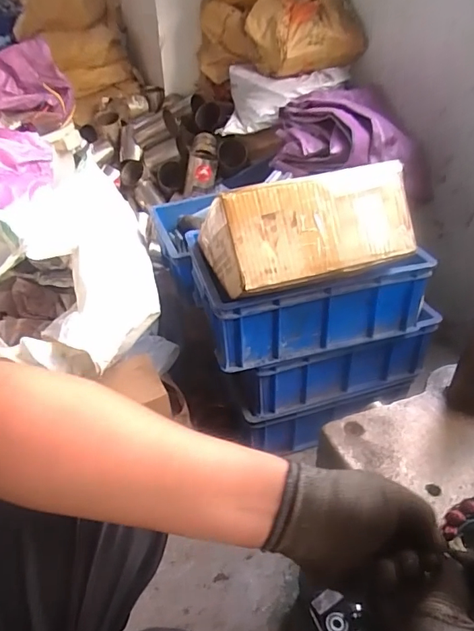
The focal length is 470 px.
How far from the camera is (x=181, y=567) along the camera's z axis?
0.807m

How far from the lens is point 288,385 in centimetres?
89.4

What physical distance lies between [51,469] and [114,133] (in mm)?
1590

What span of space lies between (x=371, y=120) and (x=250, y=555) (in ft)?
3.257

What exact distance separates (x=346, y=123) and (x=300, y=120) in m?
0.160

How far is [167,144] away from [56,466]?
1.460m

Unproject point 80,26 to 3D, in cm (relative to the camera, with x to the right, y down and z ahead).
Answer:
(-64.5, -116.3, 206.9)

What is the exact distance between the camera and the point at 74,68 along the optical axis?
2.014 m

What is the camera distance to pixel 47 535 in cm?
40.1

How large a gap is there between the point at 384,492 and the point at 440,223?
1162mm

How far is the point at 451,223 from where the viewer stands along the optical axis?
131.6 cm

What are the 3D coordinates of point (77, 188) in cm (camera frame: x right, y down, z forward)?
(-43.3, -32.8, 131.0)

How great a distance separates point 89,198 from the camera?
4.217ft

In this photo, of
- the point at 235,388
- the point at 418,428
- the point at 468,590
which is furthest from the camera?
the point at 235,388

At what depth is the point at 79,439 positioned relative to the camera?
31.5 cm

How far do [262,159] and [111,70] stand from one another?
3.016ft

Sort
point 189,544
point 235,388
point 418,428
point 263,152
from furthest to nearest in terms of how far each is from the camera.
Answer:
point 263,152 → point 235,388 → point 189,544 → point 418,428

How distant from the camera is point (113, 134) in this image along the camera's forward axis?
169.8 centimetres

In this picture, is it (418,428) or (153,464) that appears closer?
(153,464)

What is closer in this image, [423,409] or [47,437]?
[47,437]

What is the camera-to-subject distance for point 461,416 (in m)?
0.520

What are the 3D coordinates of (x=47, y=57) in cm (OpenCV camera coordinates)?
(-60.0, -79.6, 157.9)

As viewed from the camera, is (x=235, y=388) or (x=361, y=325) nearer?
(x=361, y=325)
